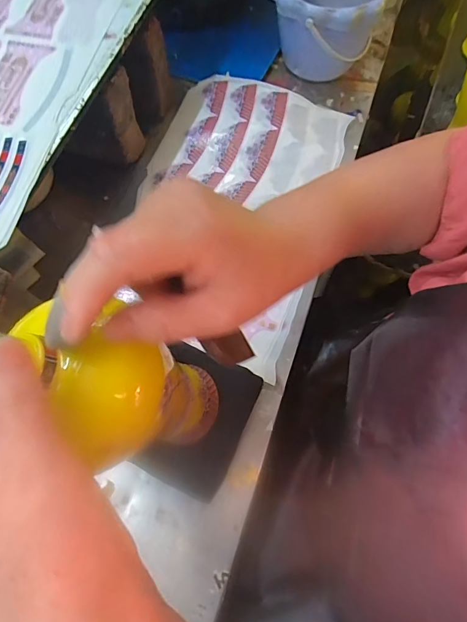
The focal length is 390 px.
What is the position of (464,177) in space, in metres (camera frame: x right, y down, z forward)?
(0.167, -0.097, 0.278)

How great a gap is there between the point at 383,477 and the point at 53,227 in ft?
1.477

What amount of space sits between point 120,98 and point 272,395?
14.52 inches

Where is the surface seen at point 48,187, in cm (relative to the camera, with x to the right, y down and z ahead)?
(-23.6, -15.8, 49.7)

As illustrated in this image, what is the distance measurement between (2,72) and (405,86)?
0.979 metres

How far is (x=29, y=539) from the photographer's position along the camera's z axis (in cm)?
13.2

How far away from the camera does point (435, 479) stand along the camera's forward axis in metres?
0.210

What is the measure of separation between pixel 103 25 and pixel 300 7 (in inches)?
9.09

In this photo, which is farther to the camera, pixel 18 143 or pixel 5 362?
pixel 18 143

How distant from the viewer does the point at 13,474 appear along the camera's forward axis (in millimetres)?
144

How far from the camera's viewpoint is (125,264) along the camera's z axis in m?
0.153

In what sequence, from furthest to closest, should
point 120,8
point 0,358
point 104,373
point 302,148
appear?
point 302,148, point 120,8, point 104,373, point 0,358

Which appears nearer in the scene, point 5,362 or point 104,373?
point 5,362

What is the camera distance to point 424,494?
0.212 metres

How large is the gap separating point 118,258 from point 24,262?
0.369 meters

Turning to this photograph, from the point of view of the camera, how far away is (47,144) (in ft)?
1.212

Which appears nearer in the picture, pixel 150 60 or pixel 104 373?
pixel 104 373

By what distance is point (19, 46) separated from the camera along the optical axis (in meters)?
0.413

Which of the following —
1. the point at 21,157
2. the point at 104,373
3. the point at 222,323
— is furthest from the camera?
the point at 21,157

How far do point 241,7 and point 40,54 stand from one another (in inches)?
14.87

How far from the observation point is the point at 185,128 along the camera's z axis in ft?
1.757

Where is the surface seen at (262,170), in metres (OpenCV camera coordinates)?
(0.039, -0.188, 0.516)

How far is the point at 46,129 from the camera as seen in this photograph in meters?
0.376
